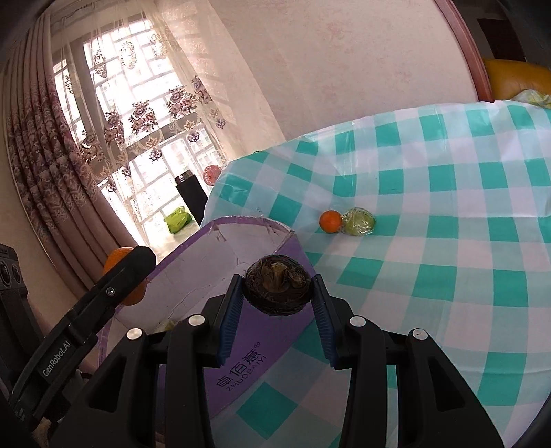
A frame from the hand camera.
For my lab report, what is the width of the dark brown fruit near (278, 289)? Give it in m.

Roughly 0.036 m.

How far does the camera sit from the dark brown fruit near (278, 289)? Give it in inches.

It's roughly 4.3 in from the lens.

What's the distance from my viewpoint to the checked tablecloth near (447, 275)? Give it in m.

0.204 m, roughly.

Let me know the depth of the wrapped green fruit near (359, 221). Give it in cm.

I'd estimate 35.6 cm.

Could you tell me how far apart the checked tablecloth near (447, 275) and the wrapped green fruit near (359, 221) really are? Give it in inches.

Straight line: 7.3 in.

